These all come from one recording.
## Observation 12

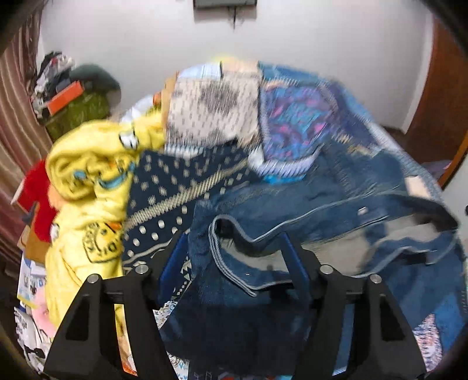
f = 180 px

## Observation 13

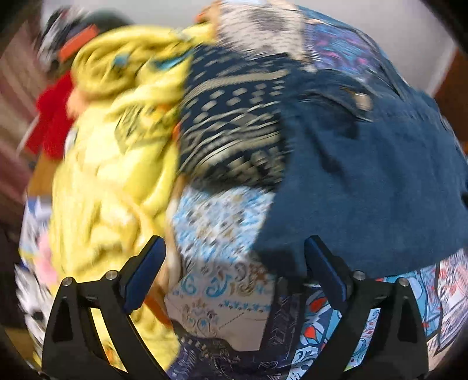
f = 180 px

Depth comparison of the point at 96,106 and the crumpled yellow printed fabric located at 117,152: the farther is the point at 96,106.
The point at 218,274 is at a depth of 147 millimeters.
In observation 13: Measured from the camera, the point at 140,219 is 141 millimeters away.
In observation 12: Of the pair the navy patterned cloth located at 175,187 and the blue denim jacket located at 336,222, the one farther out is the navy patterned cloth.
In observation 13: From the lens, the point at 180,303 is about 142 millimeters away.
